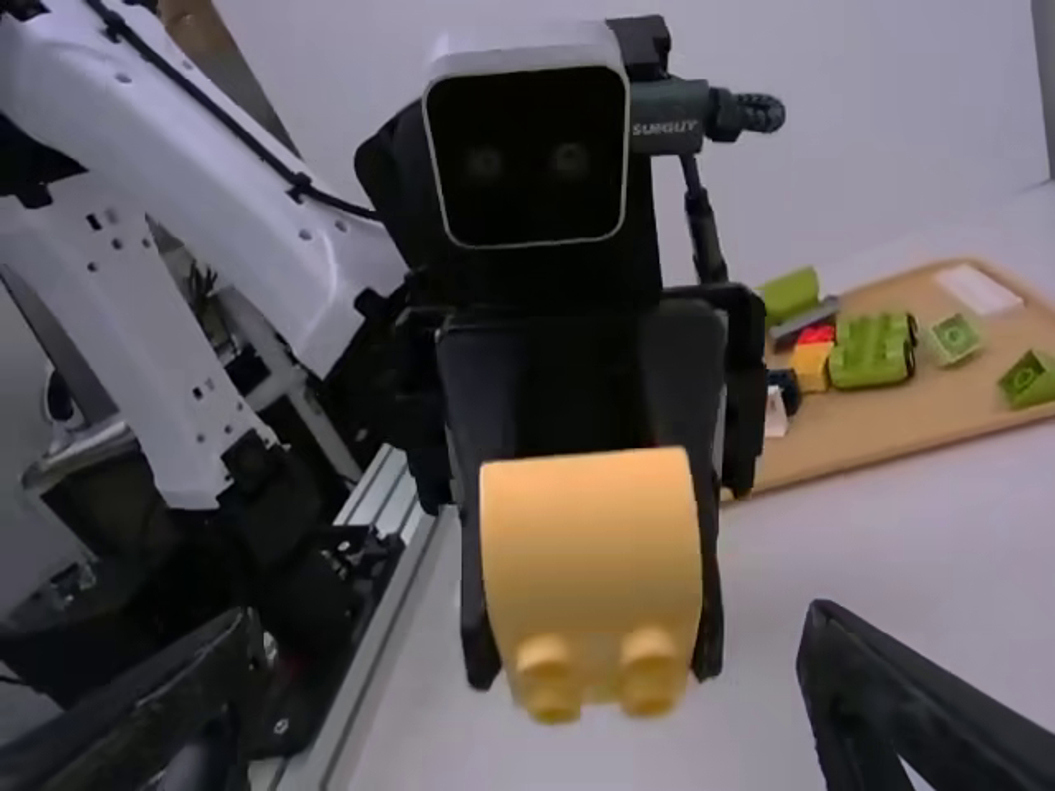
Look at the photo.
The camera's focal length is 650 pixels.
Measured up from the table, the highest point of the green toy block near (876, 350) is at 3 cm.
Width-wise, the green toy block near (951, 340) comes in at 4 cm.
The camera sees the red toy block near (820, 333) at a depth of 59 cm.
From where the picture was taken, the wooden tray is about 50 cm away.
